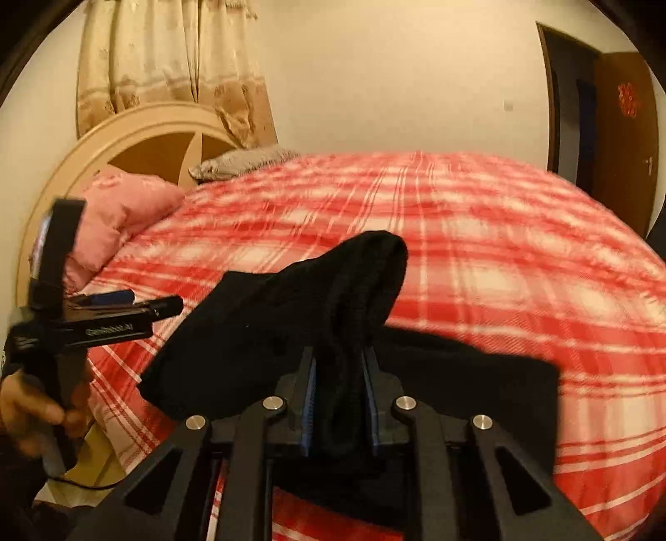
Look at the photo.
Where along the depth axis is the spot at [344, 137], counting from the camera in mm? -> 1897
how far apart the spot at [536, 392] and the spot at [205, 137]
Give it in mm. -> 1663
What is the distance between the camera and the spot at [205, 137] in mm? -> 1163
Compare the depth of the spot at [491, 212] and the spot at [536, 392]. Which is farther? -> spot at [491, 212]
